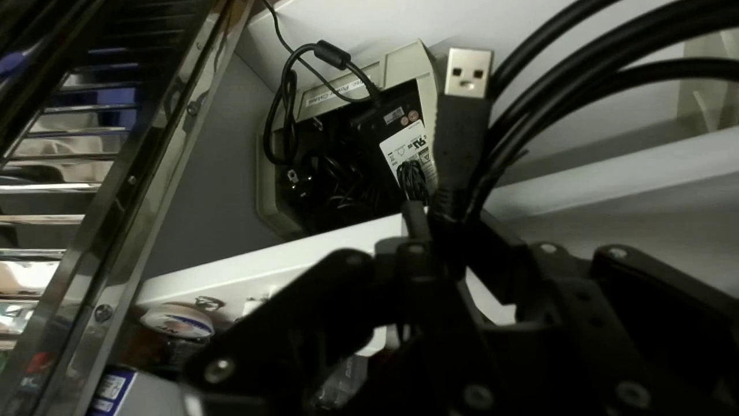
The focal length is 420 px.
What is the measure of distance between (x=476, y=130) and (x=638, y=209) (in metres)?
0.078

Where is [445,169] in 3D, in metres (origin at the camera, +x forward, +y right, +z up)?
(0.137, 0.024, 0.013)

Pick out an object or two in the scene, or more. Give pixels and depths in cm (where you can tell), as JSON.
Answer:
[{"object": "black cable", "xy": [638, 44]}, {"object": "black power adapter", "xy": [367, 123], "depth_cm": 40.7}, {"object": "gray box", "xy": [404, 67], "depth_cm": 41.1}]

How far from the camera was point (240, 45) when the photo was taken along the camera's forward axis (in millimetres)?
487

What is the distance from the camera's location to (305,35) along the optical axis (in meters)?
0.461

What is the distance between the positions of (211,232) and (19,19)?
12.32 inches

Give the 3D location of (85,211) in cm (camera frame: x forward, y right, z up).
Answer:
(29.4, -19.8, -0.2)

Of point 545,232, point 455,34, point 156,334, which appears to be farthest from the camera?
point 455,34

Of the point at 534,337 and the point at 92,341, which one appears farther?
the point at 92,341

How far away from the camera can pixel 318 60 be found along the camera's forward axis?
1.426 feet

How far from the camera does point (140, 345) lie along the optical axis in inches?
11.73

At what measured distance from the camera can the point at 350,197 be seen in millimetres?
447

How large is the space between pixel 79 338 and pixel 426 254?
24.1 centimetres

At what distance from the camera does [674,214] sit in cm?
15.8

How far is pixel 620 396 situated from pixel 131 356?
31.1cm

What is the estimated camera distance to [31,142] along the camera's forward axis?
0.355 m

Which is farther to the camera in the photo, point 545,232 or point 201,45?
point 201,45

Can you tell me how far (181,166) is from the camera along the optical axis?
345mm
